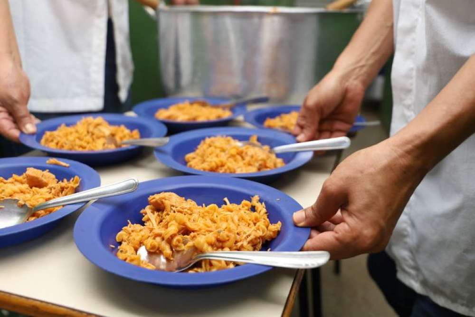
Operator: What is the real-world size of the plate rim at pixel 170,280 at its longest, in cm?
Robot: 22.6 cm
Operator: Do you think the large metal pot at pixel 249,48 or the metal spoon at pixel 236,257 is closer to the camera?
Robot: the metal spoon
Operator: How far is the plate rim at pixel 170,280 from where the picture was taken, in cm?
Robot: 55.9 cm
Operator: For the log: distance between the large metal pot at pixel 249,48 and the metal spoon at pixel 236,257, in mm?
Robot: 648 mm
